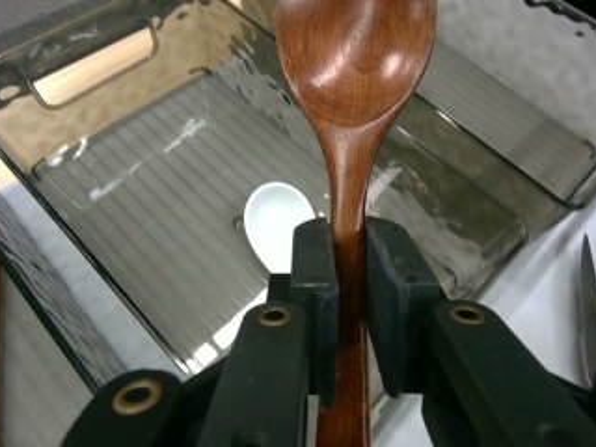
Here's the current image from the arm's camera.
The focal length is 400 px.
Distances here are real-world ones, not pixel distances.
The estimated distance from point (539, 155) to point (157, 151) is 28.5 centimeters.
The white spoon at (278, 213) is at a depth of 24.1 centimeters.
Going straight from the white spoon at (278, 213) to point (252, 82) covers 13.3 centimeters.
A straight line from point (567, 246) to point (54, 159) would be 35.7 centimeters long.
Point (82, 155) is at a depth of 28.2 centimeters.
